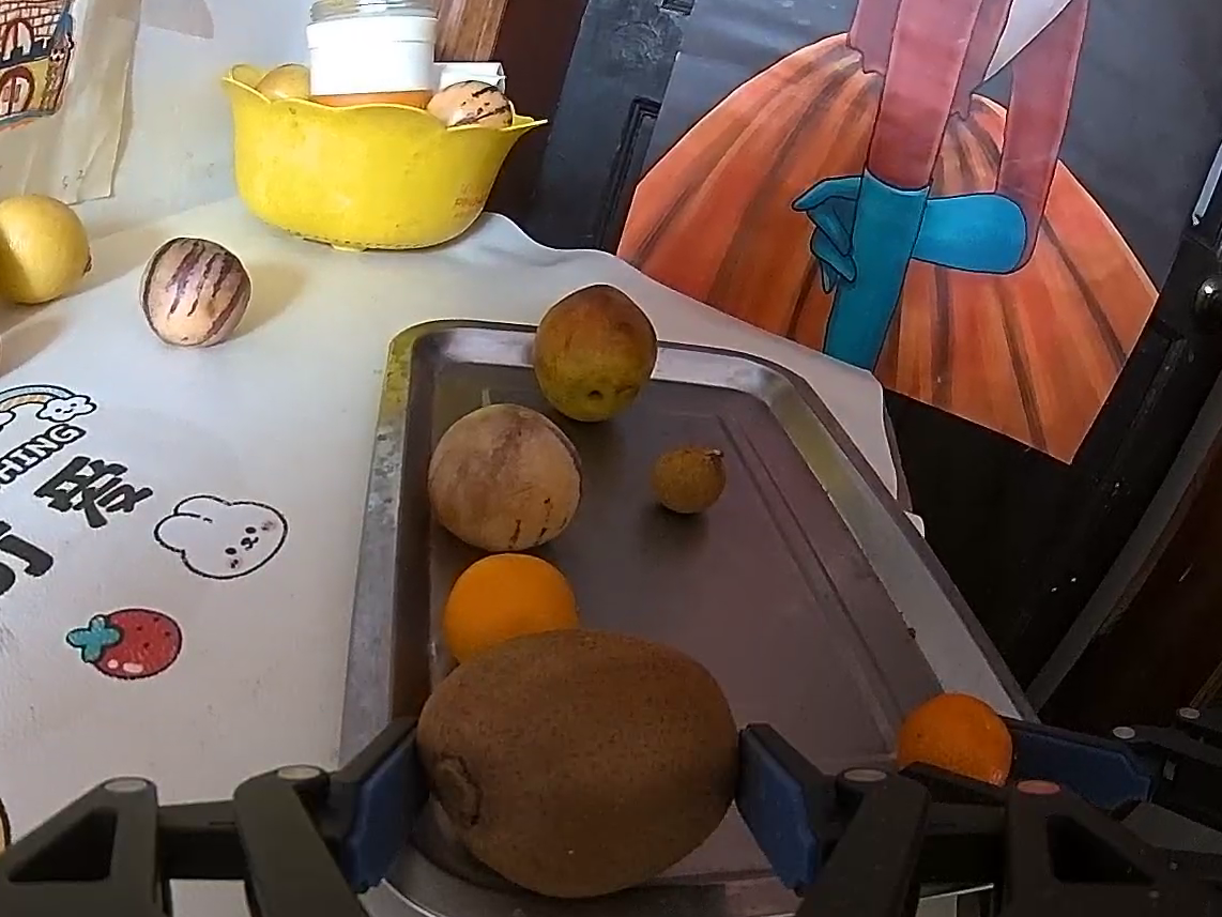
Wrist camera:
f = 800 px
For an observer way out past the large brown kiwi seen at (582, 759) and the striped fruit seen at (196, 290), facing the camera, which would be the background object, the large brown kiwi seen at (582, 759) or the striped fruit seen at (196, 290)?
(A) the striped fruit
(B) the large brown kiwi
B
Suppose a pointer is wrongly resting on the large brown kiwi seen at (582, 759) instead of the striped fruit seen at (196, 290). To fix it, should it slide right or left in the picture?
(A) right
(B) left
B
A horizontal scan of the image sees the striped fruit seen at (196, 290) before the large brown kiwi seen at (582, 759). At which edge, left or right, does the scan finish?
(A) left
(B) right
B
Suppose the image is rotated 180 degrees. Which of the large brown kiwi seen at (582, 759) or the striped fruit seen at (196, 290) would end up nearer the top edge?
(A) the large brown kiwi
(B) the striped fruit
A
